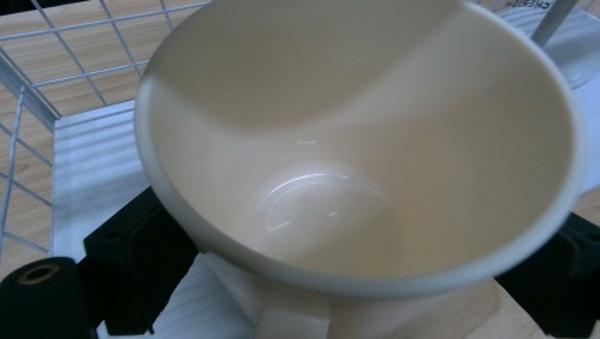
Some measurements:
> The surface at (135,295) or the surface at (47,238), which one's closer?
the surface at (135,295)
> Judging from the image, how far is the surface at (378,247) from the cream cup at (361,149)?
0.039 m
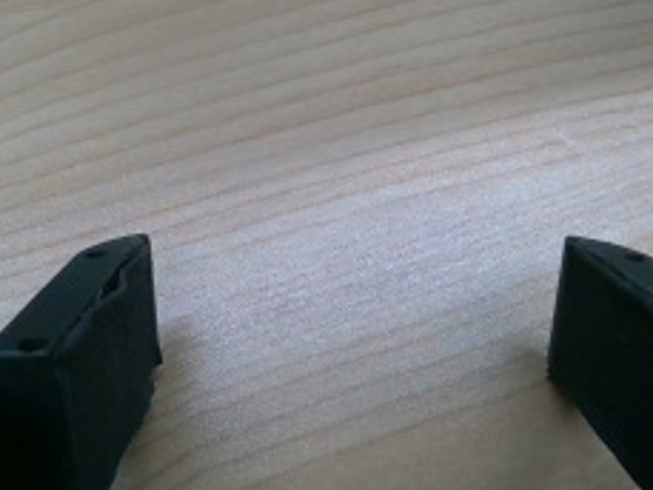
> Judging from the image, how far is the surface at (303,169) from the surface at (560,235)?
0.052 m
